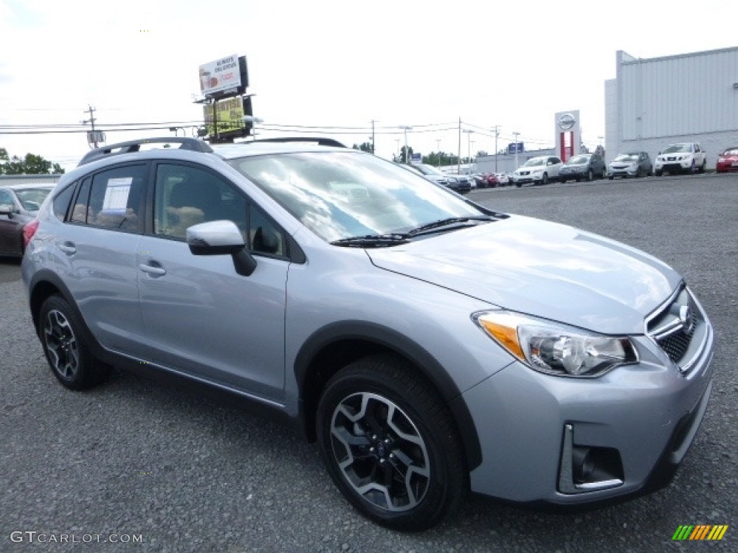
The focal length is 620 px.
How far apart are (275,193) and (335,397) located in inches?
42.5

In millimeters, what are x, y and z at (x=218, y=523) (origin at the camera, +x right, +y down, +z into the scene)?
(-671, 1097, 2759)

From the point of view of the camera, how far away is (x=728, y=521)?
250 cm

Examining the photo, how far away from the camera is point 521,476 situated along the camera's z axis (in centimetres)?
222

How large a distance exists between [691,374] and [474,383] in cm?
85

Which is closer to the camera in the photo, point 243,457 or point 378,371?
point 378,371

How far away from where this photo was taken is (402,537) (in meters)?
2.57

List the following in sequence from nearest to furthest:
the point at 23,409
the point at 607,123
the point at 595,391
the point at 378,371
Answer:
the point at 595,391, the point at 378,371, the point at 23,409, the point at 607,123

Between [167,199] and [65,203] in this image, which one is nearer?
[167,199]

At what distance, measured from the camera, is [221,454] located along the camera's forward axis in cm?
339

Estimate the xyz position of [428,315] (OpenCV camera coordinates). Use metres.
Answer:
(0.22, 0.15, 2.33)

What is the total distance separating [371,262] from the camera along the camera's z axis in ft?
8.58

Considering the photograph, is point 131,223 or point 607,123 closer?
point 131,223

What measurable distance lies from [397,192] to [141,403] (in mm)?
2246

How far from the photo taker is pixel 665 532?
8.12 feet

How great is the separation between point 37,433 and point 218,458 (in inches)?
52.7

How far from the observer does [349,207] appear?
3203 millimetres

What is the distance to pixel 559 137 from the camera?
180 ft

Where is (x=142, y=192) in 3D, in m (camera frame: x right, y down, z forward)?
(-1.37, -0.51, 3.75)

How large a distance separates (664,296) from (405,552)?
1514 millimetres

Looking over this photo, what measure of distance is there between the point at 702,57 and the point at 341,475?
144ft

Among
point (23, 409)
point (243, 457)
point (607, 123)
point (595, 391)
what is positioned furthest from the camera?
point (607, 123)

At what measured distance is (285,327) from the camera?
9.11 feet
